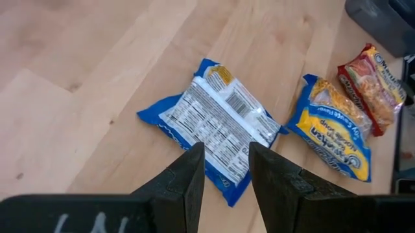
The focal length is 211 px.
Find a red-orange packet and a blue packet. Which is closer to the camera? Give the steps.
Red-orange packet: at (376, 85), depth ≈ 33.2 cm
Blue packet: at (217, 126), depth ≈ 21.7 cm
Compare the depths: 21.7 < 33.2
Closer to the camera: blue packet
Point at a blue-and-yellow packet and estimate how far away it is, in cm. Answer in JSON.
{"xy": [334, 130], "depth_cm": 27.8}
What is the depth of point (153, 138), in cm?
21.9
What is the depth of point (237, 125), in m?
0.225
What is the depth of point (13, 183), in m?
0.169
